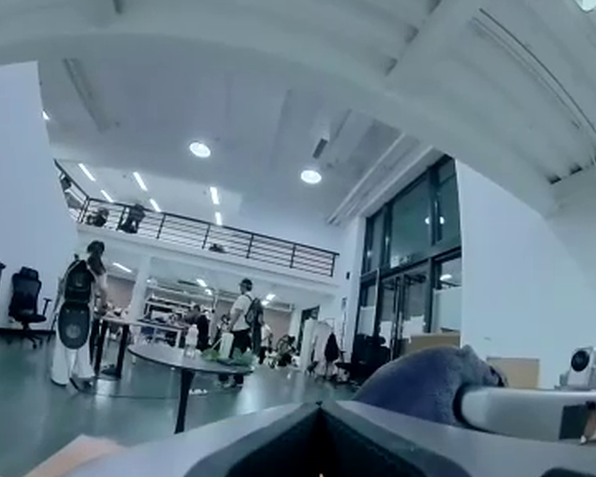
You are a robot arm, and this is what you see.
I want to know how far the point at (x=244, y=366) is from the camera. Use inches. 58.2
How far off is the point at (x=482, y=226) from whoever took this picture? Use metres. 2.775
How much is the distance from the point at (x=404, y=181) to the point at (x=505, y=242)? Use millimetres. 3176
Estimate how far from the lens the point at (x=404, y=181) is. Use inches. 208.1
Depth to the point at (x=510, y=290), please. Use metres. 2.145
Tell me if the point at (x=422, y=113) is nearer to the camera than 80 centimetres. No.
